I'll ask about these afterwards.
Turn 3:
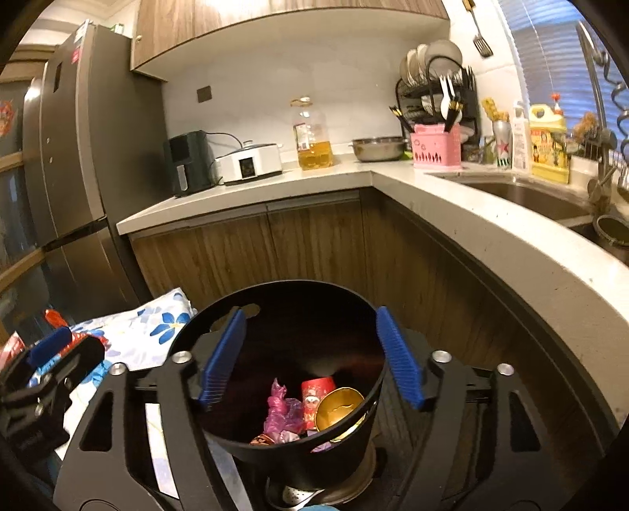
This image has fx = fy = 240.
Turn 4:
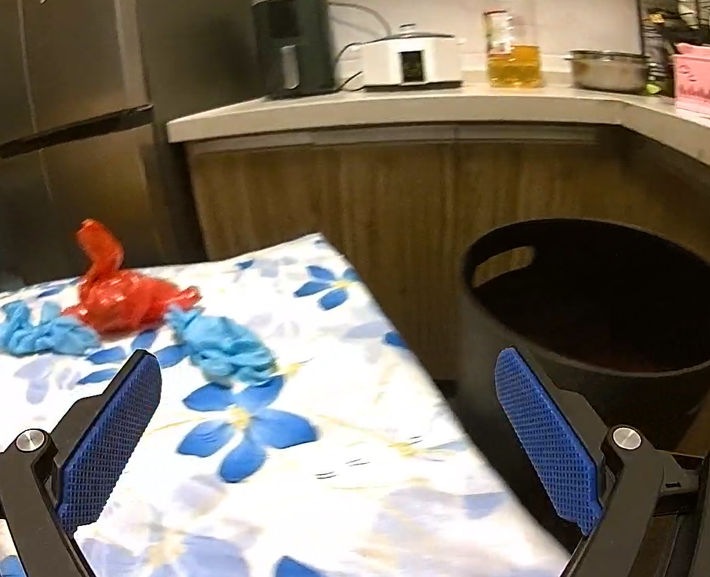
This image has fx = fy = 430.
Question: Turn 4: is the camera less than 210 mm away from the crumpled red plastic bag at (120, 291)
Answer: no

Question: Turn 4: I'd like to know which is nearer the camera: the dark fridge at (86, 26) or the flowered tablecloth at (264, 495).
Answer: the flowered tablecloth

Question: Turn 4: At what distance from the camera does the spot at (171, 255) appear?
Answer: 912 mm

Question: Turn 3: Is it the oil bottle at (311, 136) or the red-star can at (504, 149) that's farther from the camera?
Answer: the oil bottle

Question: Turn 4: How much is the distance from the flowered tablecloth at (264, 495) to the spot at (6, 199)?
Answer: 1311 mm

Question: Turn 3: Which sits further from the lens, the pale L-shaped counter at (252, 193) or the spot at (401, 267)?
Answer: the pale L-shaped counter at (252, 193)

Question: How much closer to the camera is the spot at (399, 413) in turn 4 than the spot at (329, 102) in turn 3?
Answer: 784 mm

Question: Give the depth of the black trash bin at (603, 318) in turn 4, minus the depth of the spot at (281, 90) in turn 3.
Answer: -672 mm

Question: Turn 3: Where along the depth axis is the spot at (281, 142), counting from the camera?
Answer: 1141 mm

